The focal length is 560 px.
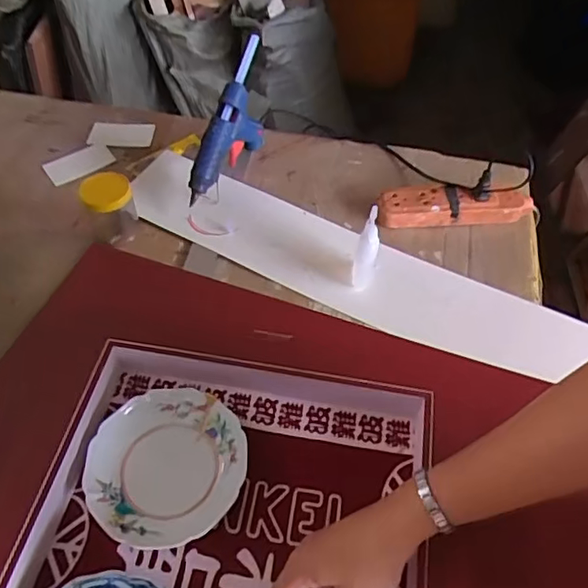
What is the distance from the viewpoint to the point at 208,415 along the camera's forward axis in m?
0.556

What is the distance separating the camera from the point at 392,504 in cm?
42.4

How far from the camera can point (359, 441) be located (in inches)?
22.28

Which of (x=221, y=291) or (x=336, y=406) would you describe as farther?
(x=221, y=291)

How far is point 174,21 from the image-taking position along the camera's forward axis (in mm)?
1506

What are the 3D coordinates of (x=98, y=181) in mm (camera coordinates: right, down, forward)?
(-238, -137, 680)

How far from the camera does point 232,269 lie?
0.711 metres

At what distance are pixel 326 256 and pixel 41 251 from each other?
0.368m

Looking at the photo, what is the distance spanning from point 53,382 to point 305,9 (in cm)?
136.8

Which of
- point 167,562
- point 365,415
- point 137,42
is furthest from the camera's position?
point 137,42

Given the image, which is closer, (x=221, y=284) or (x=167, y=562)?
(x=167, y=562)

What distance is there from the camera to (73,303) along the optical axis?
594 mm

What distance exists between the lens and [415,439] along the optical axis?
567 mm

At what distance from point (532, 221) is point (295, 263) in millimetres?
335

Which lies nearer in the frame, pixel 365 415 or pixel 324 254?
pixel 365 415

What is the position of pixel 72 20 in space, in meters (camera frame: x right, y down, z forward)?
(-0.594, -0.733, 1.497)

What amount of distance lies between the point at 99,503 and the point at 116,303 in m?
0.207

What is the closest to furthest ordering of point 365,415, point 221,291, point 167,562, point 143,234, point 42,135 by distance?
point 167,562 → point 365,415 → point 221,291 → point 143,234 → point 42,135

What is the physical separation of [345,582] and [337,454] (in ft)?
0.519

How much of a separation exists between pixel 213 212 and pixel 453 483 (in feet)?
1.596

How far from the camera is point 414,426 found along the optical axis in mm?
572

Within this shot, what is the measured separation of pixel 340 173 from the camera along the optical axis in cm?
83.1

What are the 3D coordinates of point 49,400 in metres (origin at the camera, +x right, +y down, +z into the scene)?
(-0.252, 0.109, 0.575)
